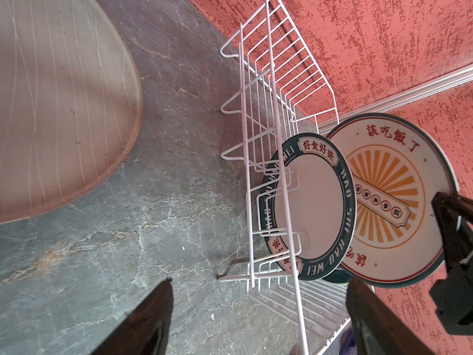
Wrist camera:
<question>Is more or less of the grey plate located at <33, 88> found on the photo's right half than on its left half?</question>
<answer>less</answer>
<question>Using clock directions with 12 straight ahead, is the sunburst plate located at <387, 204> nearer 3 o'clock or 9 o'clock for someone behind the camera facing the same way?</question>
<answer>3 o'clock</answer>
